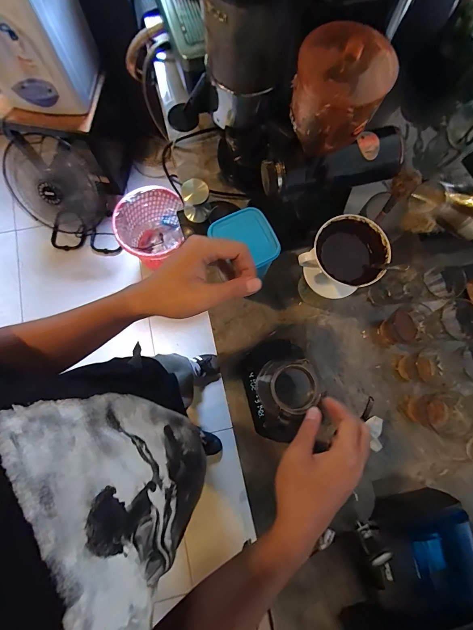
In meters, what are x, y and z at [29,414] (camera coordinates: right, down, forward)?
(-0.146, 0.070, 0.217)

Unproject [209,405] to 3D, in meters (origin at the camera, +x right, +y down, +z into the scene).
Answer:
(-0.131, 0.434, 1.477)

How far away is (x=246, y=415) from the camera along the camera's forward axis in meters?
0.572

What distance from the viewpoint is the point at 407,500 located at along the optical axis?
521 millimetres

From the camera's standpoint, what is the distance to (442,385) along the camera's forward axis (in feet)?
1.770

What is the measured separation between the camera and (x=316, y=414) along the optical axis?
0.361 m

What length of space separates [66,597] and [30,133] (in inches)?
63.69

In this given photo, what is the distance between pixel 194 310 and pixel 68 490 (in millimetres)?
187

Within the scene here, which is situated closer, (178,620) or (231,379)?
(178,620)

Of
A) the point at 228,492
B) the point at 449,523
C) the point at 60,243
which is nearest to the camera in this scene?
the point at 449,523

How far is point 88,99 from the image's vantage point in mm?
1259

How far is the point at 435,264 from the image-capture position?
2.060ft

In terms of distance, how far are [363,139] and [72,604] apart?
0.589m

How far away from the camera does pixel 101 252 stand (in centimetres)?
159.6

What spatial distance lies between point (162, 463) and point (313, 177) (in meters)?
0.460

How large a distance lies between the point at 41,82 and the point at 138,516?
61.29 inches

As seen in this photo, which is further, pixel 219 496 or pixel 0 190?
pixel 0 190

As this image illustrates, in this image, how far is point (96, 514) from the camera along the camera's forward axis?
0.727 feet

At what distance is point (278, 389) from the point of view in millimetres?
586

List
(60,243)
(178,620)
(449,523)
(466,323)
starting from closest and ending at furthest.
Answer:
(178,620)
(449,523)
(466,323)
(60,243)

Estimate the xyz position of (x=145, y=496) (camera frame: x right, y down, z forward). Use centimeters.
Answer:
(-8.6, 17.3, 29.2)

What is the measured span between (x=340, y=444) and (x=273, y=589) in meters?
0.154

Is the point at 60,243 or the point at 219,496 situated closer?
the point at 219,496
